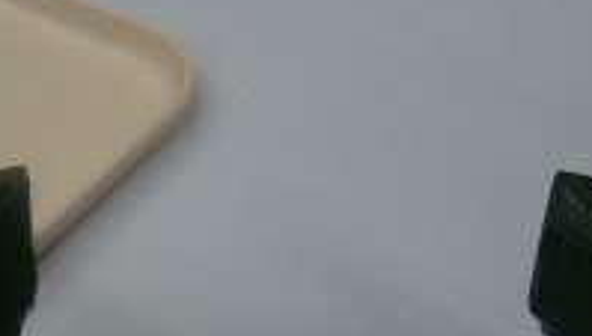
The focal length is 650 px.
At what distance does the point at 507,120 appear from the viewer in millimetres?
242

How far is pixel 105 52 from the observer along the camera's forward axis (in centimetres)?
23.9

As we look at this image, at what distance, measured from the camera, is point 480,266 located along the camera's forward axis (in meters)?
0.193

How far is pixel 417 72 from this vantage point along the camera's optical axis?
257 mm

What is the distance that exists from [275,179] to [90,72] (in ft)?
0.269

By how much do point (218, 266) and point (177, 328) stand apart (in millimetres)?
23

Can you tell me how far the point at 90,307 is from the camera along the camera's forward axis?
166 mm

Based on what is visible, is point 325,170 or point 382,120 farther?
point 382,120

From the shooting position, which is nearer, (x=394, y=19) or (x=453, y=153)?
(x=453, y=153)

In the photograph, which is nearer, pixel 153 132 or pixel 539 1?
pixel 153 132

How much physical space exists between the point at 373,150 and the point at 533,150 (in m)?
0.056

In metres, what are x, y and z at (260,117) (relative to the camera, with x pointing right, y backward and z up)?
(-0.013, -0.228, 0.018)

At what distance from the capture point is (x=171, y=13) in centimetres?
26.8

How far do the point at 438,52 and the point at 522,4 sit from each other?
5.9 centimetres

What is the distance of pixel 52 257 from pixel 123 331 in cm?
3.2

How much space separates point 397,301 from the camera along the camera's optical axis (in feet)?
0.592

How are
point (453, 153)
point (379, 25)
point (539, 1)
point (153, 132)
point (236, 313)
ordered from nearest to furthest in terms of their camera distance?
point (236, 313) → point (153, 132) → point (453, 153) → point (379, 25) → point (539, 1)

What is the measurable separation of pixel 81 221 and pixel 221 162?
1.94 inches

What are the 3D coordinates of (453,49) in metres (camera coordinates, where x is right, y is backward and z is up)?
(0.062, -0.270, 0.048)

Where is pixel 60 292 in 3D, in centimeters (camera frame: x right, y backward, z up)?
(-6.4, -16.8, -3.4)

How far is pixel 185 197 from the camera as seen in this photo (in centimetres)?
19.7

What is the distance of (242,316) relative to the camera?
0.561ft

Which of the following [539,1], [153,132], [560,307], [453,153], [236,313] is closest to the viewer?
[560,307]
